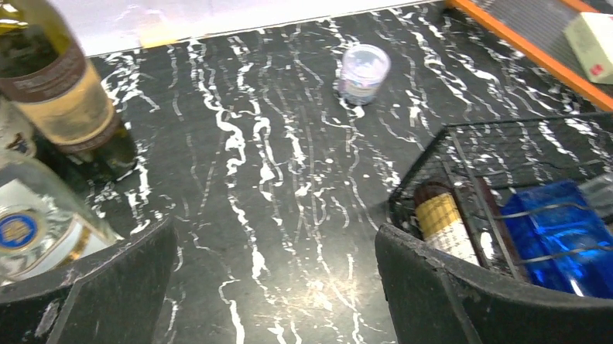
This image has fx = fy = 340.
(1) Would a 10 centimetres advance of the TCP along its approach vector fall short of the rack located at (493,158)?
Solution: Yep
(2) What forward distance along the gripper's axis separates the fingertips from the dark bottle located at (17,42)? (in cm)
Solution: 14.2
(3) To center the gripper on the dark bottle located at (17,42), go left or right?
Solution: left
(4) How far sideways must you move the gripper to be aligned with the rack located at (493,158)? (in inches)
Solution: 11.1 to the right
